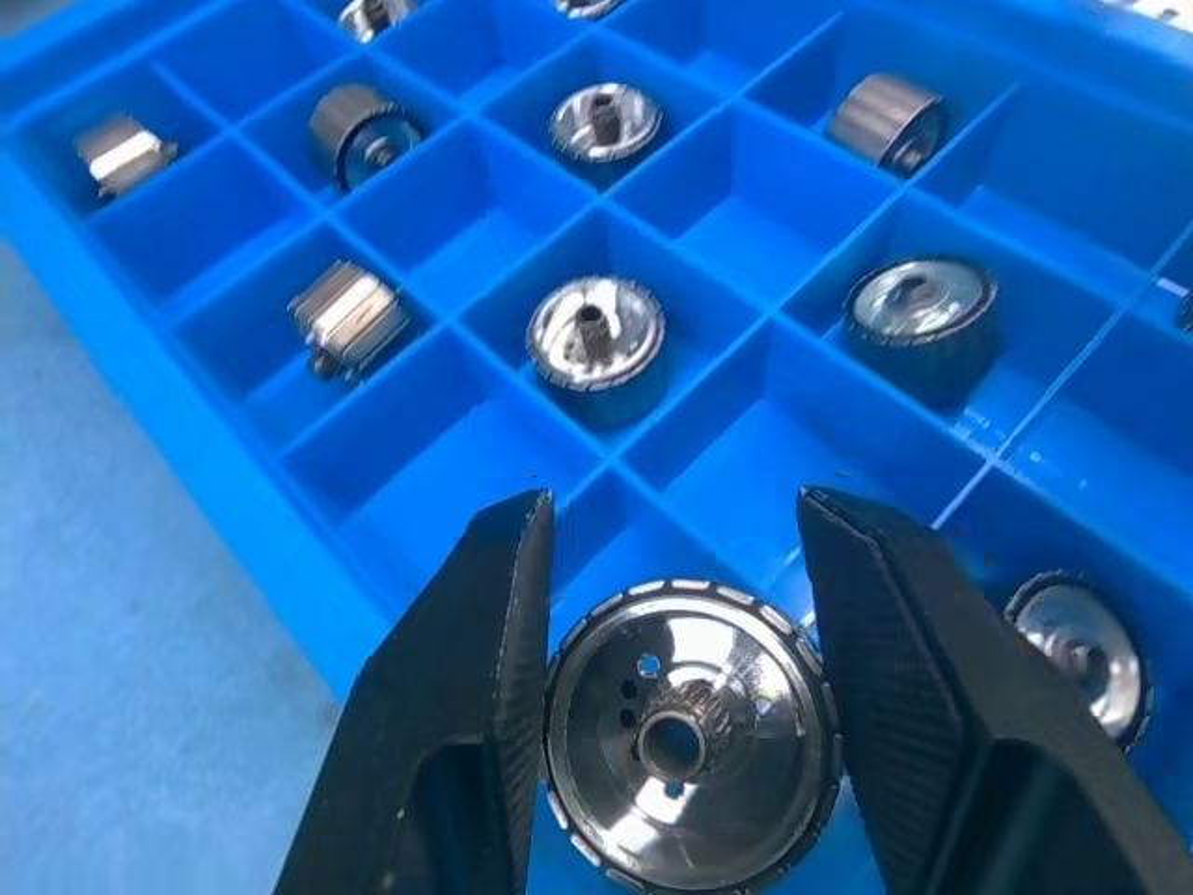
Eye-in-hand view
What's the camera depth reading for the small silver metal roller near [593, 334]? Tell me briefly.
Answer: Around 18 centimeters.
What would you say the width of the small silver metal roller near [593, 334] is? Tell me briefly.
Answer: Around 3 centimeters across.
